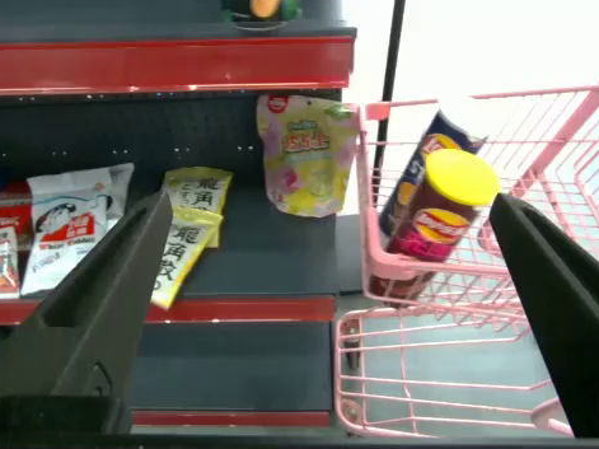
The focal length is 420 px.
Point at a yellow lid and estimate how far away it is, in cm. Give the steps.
Location: (461, 176)
Opposite edges: (426, 165), (499, 189)
Span in the image = sqrt((499 - 426)^2 + (189 - 165)^2) = 77 px
Real span: about 6.6 cm
Depth = focal length * real span / span in the image = 420 * 6.6 / 77 = 36.0 cm
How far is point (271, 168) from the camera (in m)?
0.730
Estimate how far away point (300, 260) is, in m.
0.691
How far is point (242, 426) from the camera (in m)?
0.950
